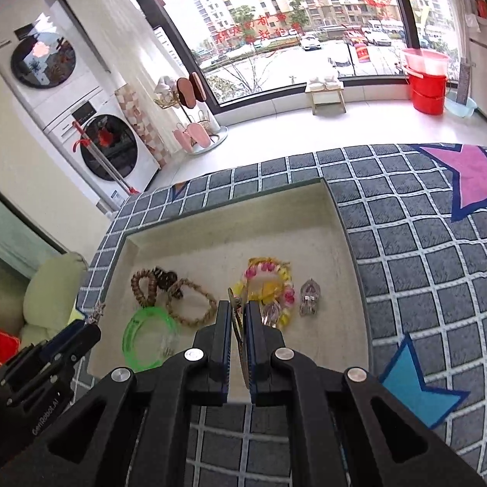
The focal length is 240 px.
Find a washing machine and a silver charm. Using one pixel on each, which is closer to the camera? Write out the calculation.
Washing machine: pixel (100, 115), depth ≈ 122.0 cm
Silver charm: pixel (310, 291), depth ≈ 19.9 cm
Compare the depths: 19.9 < 122.0
Answer: silver charm
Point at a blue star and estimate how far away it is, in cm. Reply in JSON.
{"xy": [412, 385], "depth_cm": 12.3}
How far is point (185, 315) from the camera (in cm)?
24.3
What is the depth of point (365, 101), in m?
1.341
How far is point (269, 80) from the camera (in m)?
1.510
